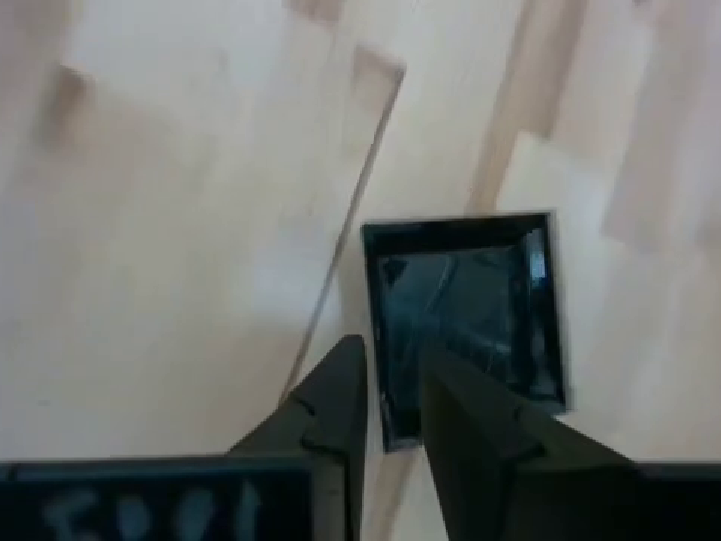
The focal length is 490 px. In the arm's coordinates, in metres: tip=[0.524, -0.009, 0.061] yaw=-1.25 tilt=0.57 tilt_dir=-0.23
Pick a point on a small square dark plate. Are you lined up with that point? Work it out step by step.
Small square dark plate: pixel (470, 316)
Spot straight below the gripper: (349, 355)
Gap right in the image ≈ 0.039 m
Gap up in the image ≈ 0.011 m
Image right, in the arm's axes = (cos(yaw), sin(yaw)) = (cos(-1.25), sin(-1.25)) = (0.315, -0.949)
Image up, in the arm's axes = (-sin(yaw), cos(yaw)) = (0.949, 0.315)
Move = gap right × image right + gap up × image up = 0.039 × (0.315, -0.949) + 0.011 × (0.949, 0.315) = (0.023, -0.034) m
Target = tip + move = (0.524, -0.009) + (0.023, -0.034) = (0.547, -0.043) m
Length of the move = √(0.023² + (-0.034)²) = 0.041 m
Lined up (within 0.02 m)? 0.041 ≥ 0.02, so no
